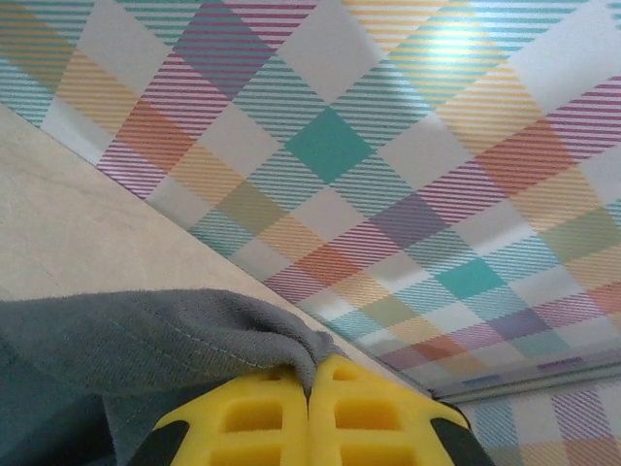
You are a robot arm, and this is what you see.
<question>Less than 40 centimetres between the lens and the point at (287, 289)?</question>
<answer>No.</answer>
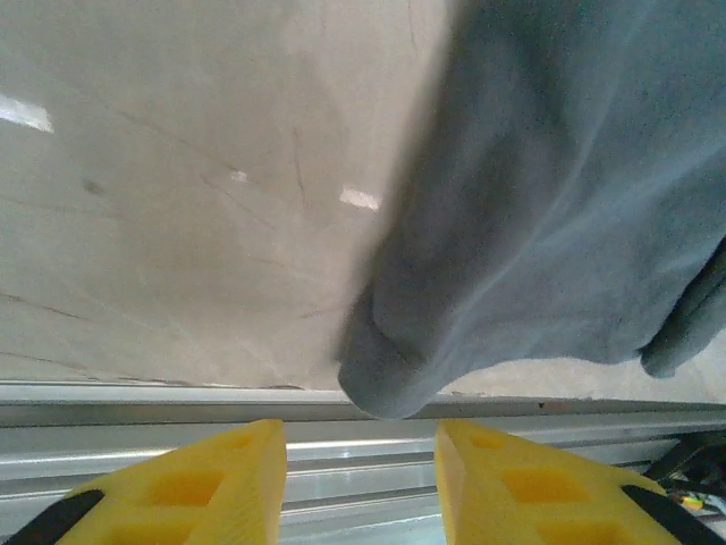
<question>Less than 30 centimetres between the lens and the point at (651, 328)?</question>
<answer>Yes.</answer>
